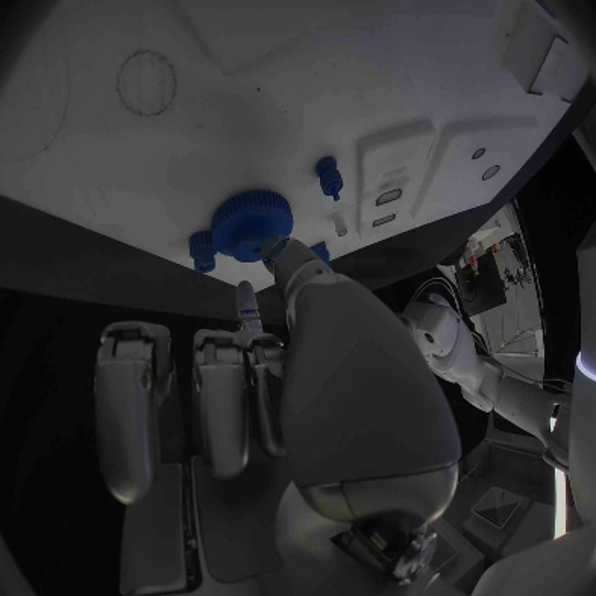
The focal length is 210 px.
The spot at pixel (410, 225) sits 23.9 centimeters from the camera.
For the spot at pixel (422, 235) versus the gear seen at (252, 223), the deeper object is the spot at pixel (422, 235).
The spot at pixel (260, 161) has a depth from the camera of 10.8 centimeters.
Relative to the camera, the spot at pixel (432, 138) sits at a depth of 10.4 centimeters.
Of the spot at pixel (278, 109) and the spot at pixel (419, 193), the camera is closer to the spot at pixel (278, 109).
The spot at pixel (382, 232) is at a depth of 23.8 centimeters.
